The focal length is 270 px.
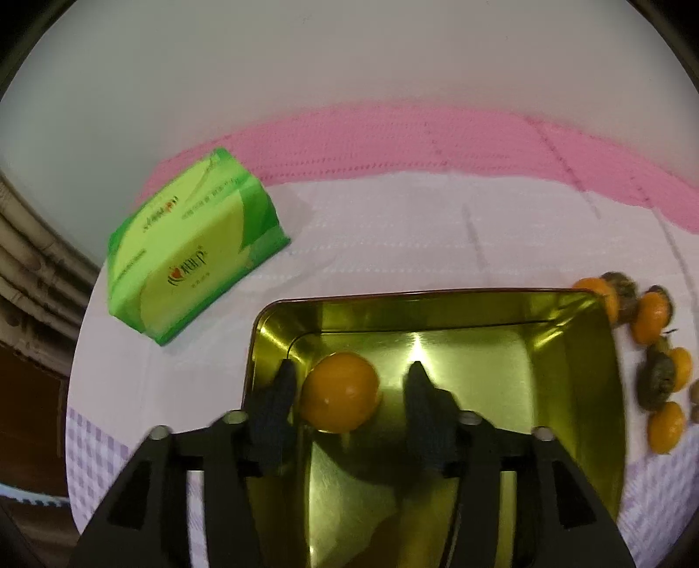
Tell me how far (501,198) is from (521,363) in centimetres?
13.3

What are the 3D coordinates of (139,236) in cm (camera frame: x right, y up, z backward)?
(-14.3, 4.1, -13.8)

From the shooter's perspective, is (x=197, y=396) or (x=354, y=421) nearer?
(x=354, y=421)

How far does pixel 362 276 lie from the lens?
0.170 metres

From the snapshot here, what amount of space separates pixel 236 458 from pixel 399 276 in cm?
13.5

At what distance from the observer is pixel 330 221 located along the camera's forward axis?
7.71 inches

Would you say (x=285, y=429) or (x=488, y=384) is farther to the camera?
(x=488, y=384)

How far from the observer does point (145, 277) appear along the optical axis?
0.128m

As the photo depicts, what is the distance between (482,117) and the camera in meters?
0.245

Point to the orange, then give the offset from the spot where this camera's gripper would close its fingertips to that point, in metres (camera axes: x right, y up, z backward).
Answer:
(340, 392), offset (-0.004, -0.006, 0.021)

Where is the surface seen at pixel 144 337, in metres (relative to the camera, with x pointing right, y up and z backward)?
(-0.174, -0.035, -0.176)

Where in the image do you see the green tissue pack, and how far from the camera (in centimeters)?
(192, 253), 14.1 centimeters

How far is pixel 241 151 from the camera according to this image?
0.899ft

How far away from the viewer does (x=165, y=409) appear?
14.6cm

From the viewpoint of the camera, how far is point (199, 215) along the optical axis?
0.137 metres

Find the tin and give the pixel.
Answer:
[586,349]

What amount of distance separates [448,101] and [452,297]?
299 mm

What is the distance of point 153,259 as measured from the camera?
0.130 m

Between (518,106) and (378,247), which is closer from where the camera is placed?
(378,247)

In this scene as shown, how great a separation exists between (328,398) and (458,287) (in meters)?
0.103
